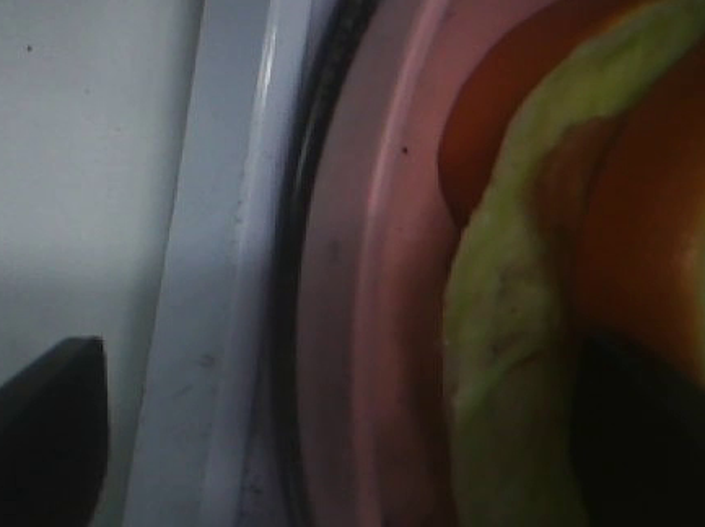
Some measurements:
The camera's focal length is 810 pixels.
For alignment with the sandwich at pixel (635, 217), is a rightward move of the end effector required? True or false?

true

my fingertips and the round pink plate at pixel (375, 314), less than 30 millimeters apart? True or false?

true

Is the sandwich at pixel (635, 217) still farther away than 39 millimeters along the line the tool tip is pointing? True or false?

false

